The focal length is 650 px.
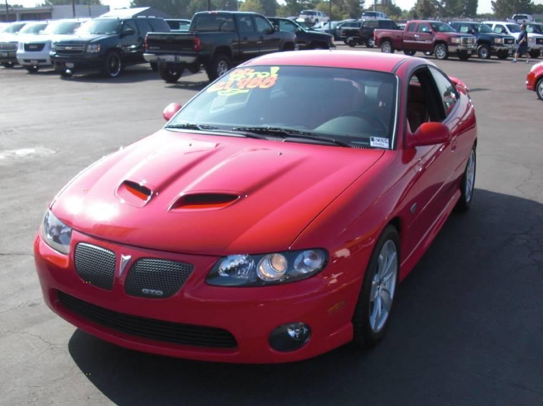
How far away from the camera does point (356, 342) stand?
11.9 ft

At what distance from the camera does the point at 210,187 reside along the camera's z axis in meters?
3.62

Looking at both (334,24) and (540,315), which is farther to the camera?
(334,24)

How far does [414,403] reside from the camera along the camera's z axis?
3273 mm

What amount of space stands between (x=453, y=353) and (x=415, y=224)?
3.13ft

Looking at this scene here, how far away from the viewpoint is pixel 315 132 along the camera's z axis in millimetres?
4454

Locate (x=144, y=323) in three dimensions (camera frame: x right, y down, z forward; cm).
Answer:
(-64, 61, 326)

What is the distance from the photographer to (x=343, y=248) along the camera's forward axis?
329cm

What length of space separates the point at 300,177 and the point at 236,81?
5.52ft

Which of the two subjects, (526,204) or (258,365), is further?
(526,204)

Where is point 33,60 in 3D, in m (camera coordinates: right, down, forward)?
(-8.45, -5.05, 23.07)

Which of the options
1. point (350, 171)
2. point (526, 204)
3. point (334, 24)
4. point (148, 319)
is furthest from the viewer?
point (334, 24)

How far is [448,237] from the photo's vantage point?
588 centimetres

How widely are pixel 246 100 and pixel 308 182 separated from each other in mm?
1421

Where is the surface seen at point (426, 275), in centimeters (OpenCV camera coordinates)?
(120, 56, 499)

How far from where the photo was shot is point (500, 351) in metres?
3.82

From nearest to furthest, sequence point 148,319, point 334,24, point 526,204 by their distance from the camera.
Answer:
1. point 148,319
2. point 526,204
3. point 334,24

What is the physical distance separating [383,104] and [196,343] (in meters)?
2.30

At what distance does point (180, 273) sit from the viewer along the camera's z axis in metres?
3.14

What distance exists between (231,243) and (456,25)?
35.5 meters

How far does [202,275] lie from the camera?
3105 millimetres

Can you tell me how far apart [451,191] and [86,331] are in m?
3.50
